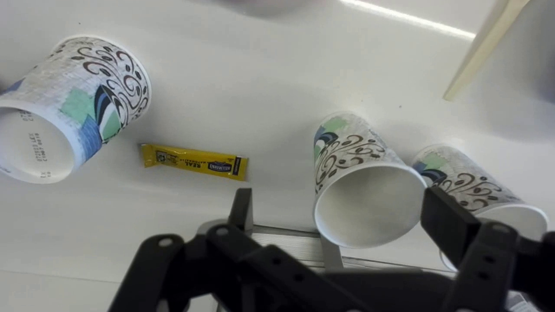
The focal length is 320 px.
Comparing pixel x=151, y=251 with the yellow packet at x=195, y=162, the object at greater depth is the yellow packet at x=195, y=162.
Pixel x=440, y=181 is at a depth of 30.5 centimeters.
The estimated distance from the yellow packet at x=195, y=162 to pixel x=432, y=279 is 29.2 centimeters.
